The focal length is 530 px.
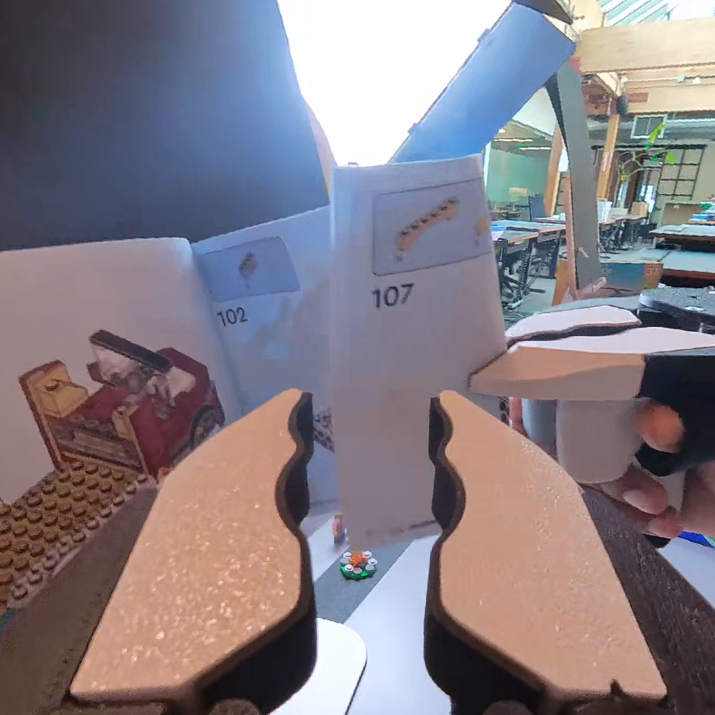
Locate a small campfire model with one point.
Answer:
(357, 564)

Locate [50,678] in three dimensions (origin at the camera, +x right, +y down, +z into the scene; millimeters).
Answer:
(-36, 39, 59)

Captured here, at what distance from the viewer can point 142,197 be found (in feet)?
0.712

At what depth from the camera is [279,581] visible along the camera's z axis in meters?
0.072

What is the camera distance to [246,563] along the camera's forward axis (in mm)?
76

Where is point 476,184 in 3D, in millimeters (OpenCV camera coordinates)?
(35, -47, 159)

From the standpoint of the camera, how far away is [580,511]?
0.085m

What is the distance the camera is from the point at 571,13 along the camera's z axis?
51.2cm

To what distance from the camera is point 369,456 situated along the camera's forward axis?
170 millimetres

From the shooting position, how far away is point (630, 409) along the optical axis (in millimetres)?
188

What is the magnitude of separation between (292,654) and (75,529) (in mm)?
121

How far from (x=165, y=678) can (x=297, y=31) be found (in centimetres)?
52.9

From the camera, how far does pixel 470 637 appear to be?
0.063m
